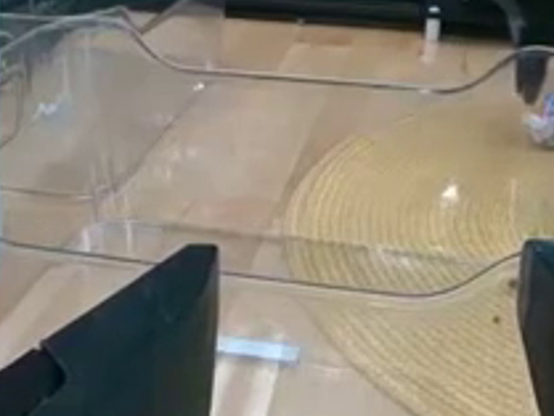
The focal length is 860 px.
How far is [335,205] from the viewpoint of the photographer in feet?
1.577

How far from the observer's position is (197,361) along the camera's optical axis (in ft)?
0.297

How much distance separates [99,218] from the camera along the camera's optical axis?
464 mm

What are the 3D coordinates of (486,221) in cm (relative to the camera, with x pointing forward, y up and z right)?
(46.7, -0.6, 11.3)

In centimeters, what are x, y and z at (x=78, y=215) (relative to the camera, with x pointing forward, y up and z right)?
(46.7, -0.3, -10.8)

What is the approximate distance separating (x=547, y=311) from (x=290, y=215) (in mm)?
375

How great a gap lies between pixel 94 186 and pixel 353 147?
0.543 feet

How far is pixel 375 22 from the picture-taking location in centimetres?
76.5

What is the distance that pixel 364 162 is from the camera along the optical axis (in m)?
0.528

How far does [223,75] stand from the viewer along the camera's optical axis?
2.105 ft

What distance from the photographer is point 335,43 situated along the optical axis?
2.375 feet

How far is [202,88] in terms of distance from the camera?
628 millimetres

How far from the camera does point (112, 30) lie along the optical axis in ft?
1.527

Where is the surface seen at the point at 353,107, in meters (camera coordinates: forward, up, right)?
(0.608, 0.073, 0.054)
